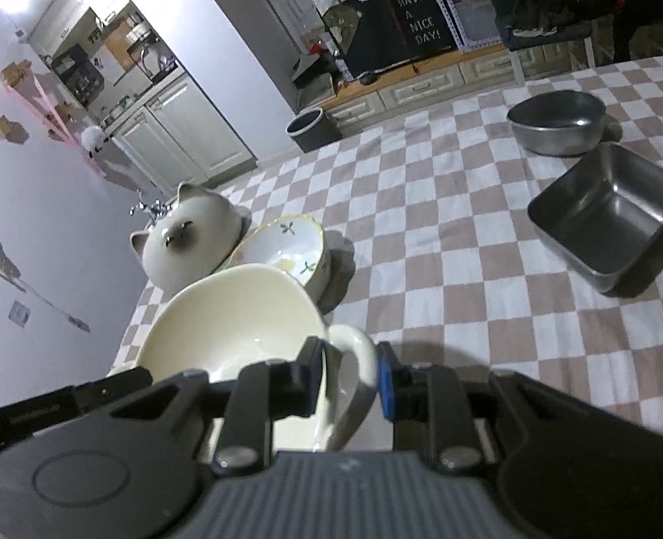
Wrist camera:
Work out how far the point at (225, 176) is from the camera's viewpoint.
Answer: About 263.8 cm from the camera.
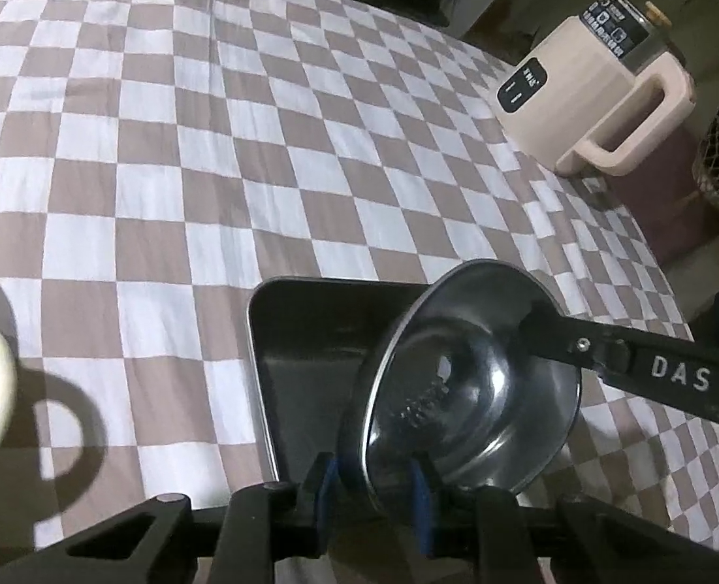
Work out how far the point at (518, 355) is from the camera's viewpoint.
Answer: About 20.6 cm from the camera.
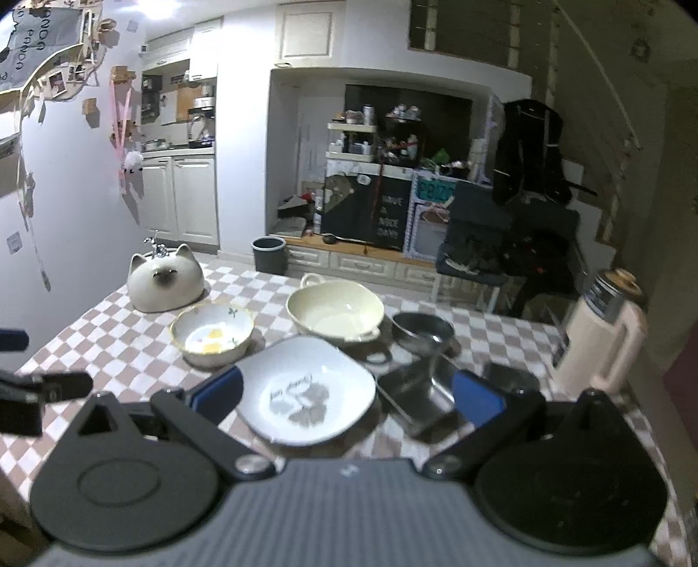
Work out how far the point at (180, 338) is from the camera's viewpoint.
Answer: About 49.3 cm from the camera.
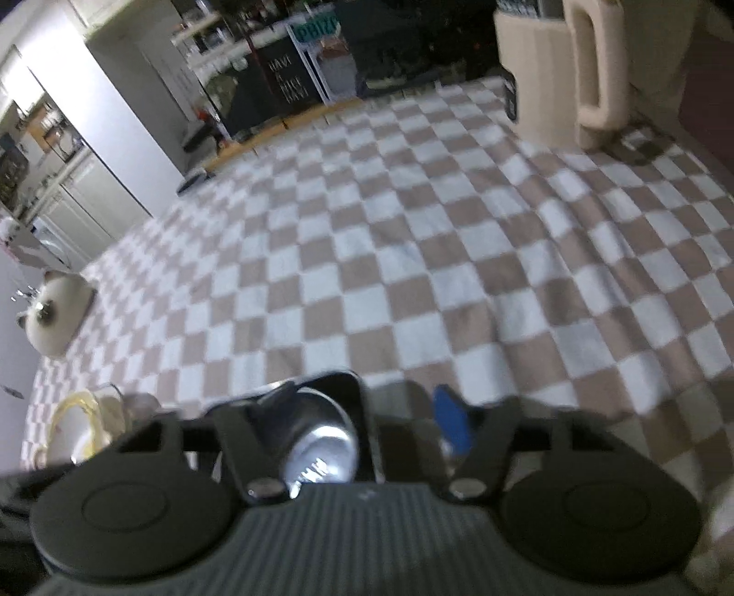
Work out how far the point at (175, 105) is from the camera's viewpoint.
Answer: About 178.4 cm from the camera.
